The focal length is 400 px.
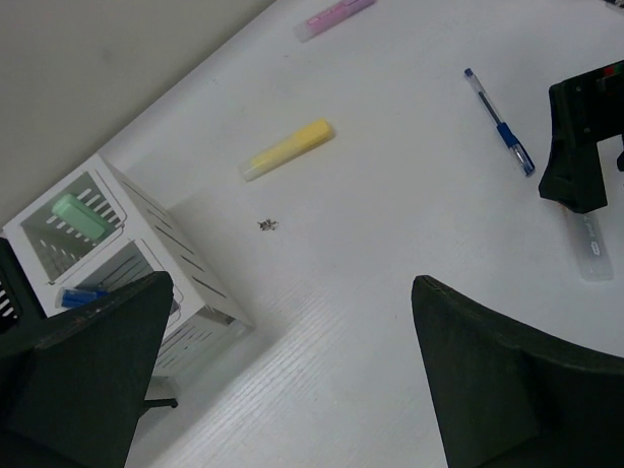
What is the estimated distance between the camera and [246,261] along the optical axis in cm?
43.4

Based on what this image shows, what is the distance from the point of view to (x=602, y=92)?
282 millimetres

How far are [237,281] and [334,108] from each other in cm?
23.8

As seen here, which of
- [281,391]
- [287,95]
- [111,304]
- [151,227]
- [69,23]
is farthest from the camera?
[287,95]

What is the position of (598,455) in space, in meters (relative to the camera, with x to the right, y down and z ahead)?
(0.043, 0.033, 0.060)

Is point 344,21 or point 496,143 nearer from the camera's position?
point 496,143

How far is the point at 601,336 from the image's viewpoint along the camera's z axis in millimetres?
349

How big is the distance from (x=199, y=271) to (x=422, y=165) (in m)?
0.259

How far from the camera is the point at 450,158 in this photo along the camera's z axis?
433 mm

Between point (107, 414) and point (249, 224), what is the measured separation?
352mm

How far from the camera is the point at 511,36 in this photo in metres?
0.475

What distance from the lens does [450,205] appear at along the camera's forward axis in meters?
0.415

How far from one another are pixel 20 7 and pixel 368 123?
368 mm

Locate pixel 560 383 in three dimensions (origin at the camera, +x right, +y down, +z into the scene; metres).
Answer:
(0.040, 0.024, 0.063)

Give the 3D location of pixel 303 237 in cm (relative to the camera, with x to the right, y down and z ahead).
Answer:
(-1.0, 0.3, 43.2)

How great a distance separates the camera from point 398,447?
1.135 feet

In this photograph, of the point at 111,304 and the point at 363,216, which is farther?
the point at 363,216

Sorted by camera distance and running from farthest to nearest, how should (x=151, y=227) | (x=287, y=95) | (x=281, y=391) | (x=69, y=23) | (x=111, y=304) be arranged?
(x=287, y=95) → (x=69, y=23) → (x=281, y=391) → (x=151, y=227) → (x=111, y=304)

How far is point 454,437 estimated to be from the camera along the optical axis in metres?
0.107

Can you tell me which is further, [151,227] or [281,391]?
[281,391]

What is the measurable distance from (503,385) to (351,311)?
12.50 inches

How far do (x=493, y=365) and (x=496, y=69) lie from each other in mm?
470

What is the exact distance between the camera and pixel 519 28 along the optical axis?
47.6 cm
